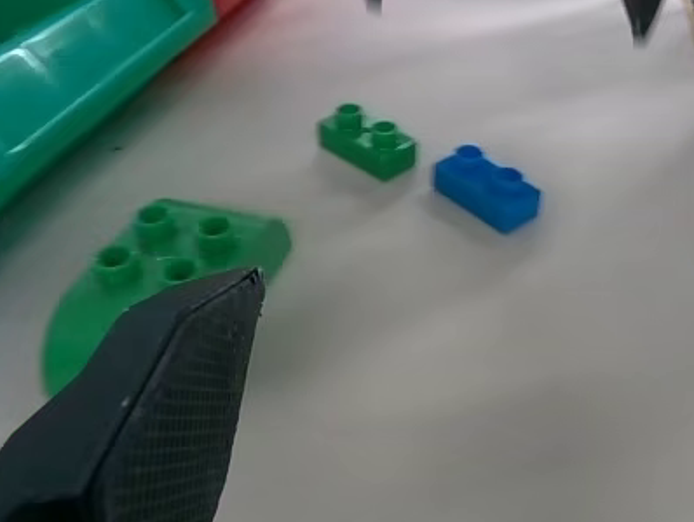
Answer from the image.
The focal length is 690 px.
(1) If the robot picked up the larger green block at x=176, y=241, would it need to carry it left or right to reach the small block at x=494, y=191?
Solution: right
(2) The small block at x=494, y=191 wider than 0.03 metres?
Solution: no
